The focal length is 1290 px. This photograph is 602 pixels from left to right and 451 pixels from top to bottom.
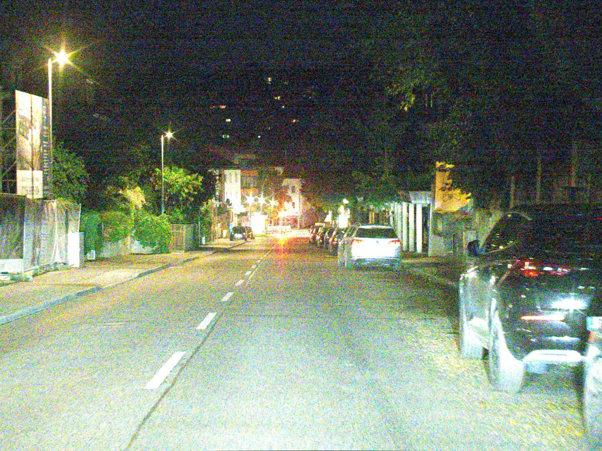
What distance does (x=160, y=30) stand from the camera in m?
73.7

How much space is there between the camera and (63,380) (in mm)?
12066

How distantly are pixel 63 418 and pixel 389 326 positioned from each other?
877 cm

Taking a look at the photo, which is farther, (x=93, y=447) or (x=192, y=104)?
(x=192, y=104)

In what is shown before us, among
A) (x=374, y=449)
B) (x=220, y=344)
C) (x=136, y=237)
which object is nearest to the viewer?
(x=374, y=449)

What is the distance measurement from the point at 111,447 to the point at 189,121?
64744 mm

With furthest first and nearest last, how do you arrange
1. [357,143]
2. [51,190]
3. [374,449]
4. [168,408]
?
[357,143] > [51,190] > [168,408] > [374,449]

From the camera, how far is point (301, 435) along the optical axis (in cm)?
876

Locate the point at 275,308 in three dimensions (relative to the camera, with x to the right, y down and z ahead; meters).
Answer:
(-0.42, 1.36, 21.15)

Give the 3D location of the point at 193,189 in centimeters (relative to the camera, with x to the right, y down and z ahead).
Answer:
(-576, -193, 6906)

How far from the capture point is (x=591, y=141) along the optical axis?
2776cm

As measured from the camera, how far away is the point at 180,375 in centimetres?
1218

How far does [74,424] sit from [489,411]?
315 centimetres

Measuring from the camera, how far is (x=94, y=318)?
19857 mm

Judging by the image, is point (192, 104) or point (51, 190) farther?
point (192, 104)

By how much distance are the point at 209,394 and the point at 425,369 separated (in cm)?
270

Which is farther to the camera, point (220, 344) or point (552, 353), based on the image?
point (220, 344)

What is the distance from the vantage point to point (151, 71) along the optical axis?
241 ft

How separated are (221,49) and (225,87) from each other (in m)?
2.12

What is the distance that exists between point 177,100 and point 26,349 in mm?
56269

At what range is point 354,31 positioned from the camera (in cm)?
4979

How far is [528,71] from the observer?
23.7 meters

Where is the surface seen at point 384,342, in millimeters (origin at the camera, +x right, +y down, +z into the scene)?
(999, 1399, 15448)
